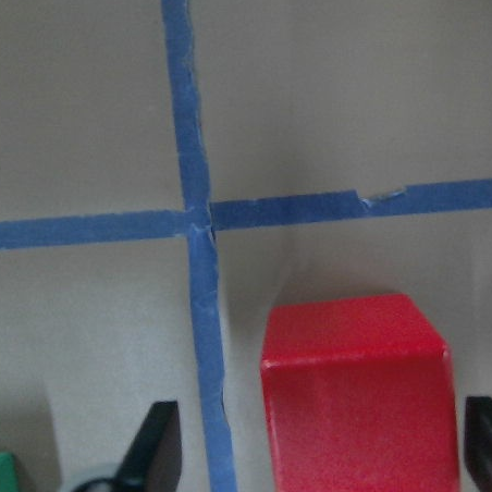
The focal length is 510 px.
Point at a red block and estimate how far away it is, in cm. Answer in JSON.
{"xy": [356, 383], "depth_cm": 13.0}
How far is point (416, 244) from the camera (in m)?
0.173
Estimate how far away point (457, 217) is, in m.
0.171
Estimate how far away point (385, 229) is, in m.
0.173
